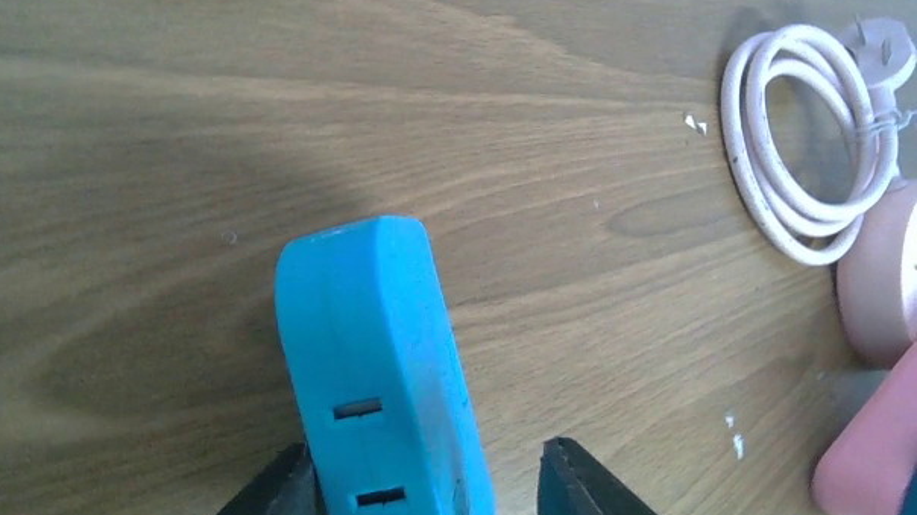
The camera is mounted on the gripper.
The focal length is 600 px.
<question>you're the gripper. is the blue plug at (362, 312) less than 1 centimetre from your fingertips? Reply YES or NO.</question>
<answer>NO</answer>
